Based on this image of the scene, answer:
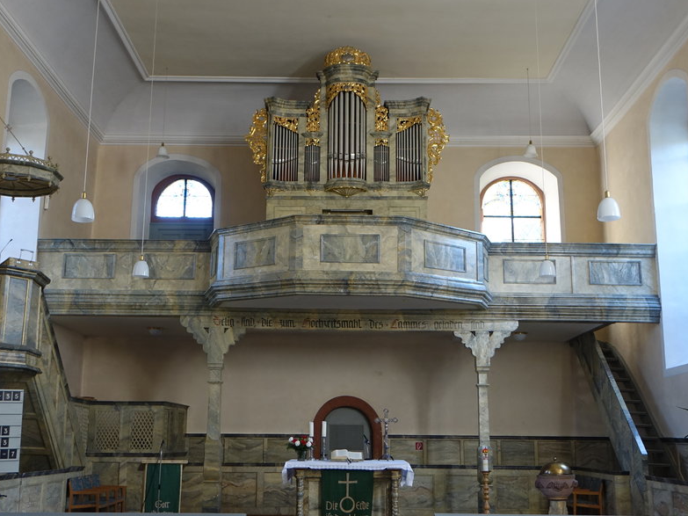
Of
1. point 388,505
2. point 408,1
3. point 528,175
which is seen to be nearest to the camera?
point 388,505

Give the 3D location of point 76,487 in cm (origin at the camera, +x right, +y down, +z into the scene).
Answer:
(-406, 349, 1278)

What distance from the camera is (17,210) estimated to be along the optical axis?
14.0 meters

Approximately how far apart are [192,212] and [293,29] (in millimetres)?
4677

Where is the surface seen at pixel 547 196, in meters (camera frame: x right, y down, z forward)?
(4.36, -1.32, 18.18)

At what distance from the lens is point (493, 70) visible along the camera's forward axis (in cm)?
1690

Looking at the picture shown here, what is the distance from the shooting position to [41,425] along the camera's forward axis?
12416 millimetres

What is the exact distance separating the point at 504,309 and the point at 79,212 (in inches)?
276

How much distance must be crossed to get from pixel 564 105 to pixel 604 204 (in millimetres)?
6872

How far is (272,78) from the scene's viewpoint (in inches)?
679

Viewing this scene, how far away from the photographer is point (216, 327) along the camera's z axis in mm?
13977

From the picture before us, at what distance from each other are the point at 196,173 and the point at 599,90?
841cm

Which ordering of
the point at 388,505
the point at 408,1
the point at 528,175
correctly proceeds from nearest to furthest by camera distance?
the point at 388,505 → the point at 408,1 → the point at 528,175

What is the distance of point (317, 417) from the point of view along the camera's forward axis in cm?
1678

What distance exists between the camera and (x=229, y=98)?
697 inches

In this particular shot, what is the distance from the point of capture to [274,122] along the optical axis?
15.6m

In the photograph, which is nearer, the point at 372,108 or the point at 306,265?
the point at 306,265

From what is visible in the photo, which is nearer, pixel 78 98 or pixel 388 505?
pixel 388 505

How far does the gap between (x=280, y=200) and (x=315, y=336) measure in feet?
10.6

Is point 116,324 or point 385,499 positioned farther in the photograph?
point 116,324

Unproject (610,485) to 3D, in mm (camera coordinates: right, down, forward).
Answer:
(4328, 3701, 13729)

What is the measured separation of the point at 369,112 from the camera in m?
15.4

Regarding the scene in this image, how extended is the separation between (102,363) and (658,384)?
10542 mm
